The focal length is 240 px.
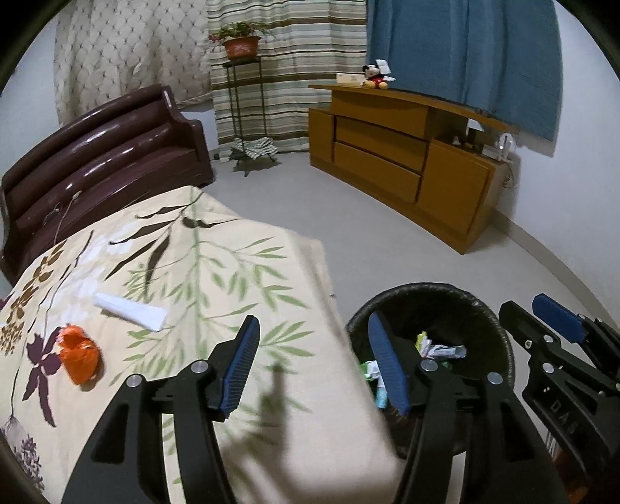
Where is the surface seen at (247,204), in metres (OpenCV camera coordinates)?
(-0.425, -0.359, 1.447)

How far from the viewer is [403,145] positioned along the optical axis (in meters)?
1.05

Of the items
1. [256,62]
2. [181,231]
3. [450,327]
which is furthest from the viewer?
[256,62]

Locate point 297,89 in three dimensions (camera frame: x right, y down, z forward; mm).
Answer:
(-143, -1452, 1638)

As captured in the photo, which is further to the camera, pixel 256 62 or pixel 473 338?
pixel 256 62

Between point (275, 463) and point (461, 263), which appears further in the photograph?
point (461, 263)

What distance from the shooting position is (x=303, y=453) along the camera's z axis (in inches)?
3.99

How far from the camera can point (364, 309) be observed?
31.3cm

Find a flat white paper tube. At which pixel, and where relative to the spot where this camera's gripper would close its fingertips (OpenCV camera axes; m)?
(129, 311), offset (-0.162, 0.010, 0.029)

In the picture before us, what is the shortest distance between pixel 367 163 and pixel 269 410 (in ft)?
4.66

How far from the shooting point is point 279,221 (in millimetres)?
1298

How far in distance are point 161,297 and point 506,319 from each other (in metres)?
0.27

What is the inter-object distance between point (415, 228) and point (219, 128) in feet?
6.23

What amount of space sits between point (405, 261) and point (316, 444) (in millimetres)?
1038

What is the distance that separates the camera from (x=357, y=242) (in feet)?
3.78

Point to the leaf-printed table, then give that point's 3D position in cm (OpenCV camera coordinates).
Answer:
[217,271], at (-8.8, 1.0, 20.5)

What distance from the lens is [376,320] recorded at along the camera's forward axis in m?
0.11

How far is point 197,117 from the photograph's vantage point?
1.77m

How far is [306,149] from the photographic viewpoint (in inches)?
80.87
